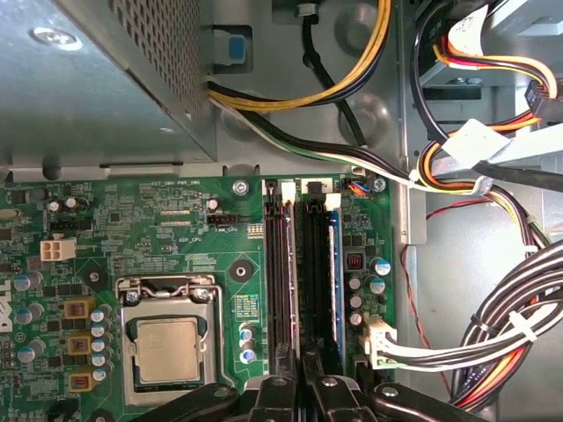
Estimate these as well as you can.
I'm wondering how far the CPU socket at (168, 347) is from the motherboard at (177, 229).
Answer:
2.4 inches
I'm wondering how far the surface at (278, 380) is from the metal power supply box at (98, 79).
Answer:
3.7 inches
I'm wondering how far the surface at (161, 281) is from the surface at (150, 76).
Answer:
4.8 inches
I'm wondering how far the surface at (43, 353) is from the surface at (17, 114).
Answer:
5.5 inches
I'm wondering how far the surface at (406, 144) is from the surface at (84, 131).
Answer:
6.1 inches
